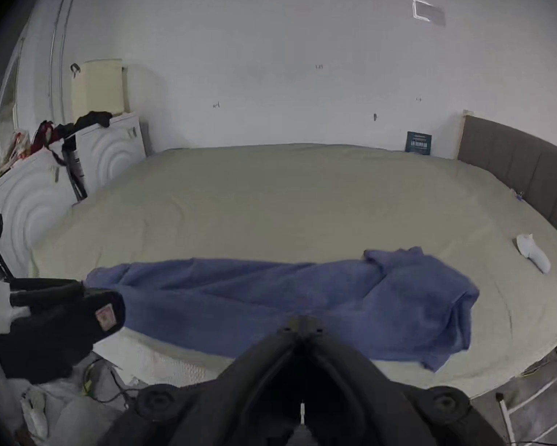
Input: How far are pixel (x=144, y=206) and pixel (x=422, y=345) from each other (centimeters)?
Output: 73.1 centimeters
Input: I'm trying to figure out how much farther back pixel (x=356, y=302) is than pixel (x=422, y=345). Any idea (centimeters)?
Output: 6.8 centimeters
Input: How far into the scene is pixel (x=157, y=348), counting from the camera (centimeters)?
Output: 24.2 centimeters
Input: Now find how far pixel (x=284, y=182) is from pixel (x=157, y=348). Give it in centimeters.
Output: 54.1 centimeters
